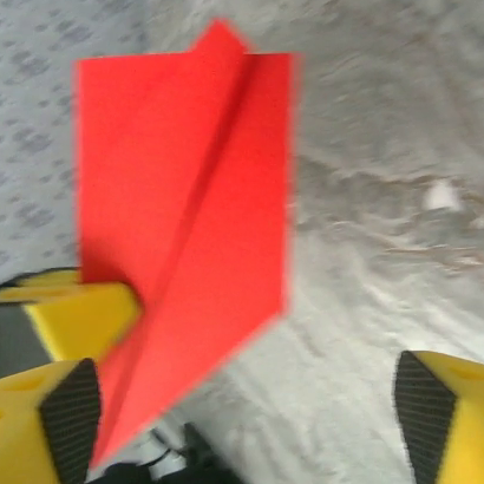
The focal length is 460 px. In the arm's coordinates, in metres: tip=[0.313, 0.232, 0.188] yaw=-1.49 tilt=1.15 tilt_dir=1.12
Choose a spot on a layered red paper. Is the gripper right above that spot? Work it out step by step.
Layered red paper: pixel (185, 133)
Where the gripper would land: right of the picture
Error right in the picture ≈ -0.080 m
Error up in the picture ≈ 0.065 m
Picture right, in the arm's axes = (cos(yaw), sin(yaw)) = (cos(-1.49), sin(-1.49)) = (0.081, -0.997)
Picture up, in the arm's axes = (-sin(yaw), cos(yaw)) = (0.997, 0.081)
Move = error right × picture right + error up × picture up = -0.080 × (0.081, -0.997) + 0.065 × (0.997, 0.081) = (0.058, 0.085) m
Target = tip + move = (0.313, 0.232) + (0.058, 0.085) = (0.371, 0.317) m
Length of the move = √(0.058² + 0.085²) = 0.103 m
Lined up (within 0.02 m)? 0.103 ≥ 0.02, so no
